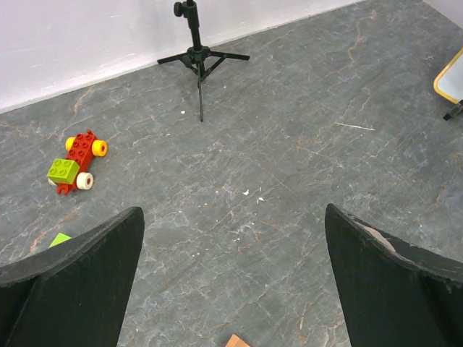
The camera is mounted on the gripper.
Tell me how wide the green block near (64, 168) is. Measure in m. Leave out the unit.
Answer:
0.037
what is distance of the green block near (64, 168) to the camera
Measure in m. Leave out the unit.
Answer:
0.465
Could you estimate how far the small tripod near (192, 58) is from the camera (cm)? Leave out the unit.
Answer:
55.7
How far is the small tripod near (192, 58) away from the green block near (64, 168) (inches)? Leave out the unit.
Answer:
11.1
